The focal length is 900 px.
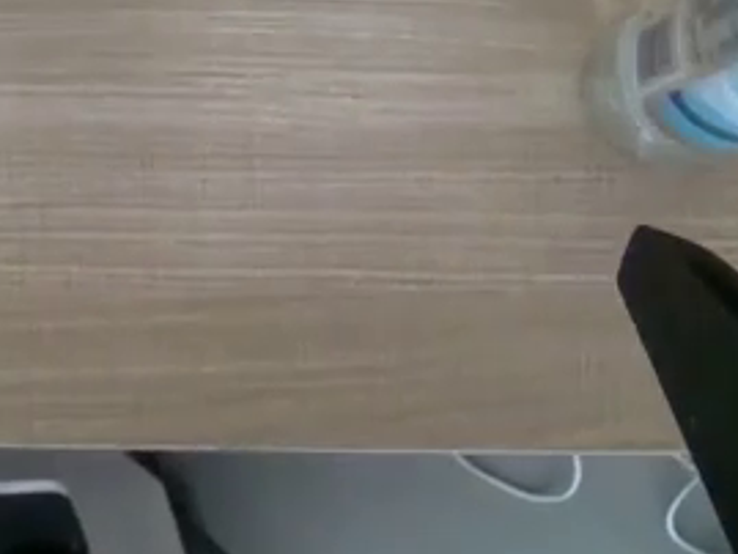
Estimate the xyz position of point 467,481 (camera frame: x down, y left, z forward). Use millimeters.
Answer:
(234, -109, 1059)

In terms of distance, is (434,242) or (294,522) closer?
(434,242)

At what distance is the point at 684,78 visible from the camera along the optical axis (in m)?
0.276

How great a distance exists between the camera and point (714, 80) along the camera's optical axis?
26.2 cm

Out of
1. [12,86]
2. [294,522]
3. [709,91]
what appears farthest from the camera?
[294,522]

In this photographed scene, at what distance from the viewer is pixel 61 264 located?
1.044 feet

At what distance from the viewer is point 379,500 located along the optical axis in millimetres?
1044

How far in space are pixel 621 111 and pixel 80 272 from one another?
0.636ft

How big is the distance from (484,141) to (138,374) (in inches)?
5.97

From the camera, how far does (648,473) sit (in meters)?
1.093

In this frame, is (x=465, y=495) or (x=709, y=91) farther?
(x=465, y=495)

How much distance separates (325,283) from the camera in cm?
33.2

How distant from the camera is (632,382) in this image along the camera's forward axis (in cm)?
34.8

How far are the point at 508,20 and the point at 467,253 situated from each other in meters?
0.086

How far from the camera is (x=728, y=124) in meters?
0.278

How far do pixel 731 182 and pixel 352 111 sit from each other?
138 millimetres

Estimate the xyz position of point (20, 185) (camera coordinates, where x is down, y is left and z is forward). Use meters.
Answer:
(-0.034, 0.127, 0.317)

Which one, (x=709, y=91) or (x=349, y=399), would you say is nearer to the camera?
(x=709, y=91)

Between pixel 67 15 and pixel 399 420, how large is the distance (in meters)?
0.193

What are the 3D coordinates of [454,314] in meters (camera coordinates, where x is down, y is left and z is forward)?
(0.014, -0.029, 0.339)

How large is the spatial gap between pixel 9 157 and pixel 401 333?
158mm

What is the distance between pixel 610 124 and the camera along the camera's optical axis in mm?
334

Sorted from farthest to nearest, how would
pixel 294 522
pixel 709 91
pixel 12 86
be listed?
pixel 294 522
pixel 12 86
pixel 709 91
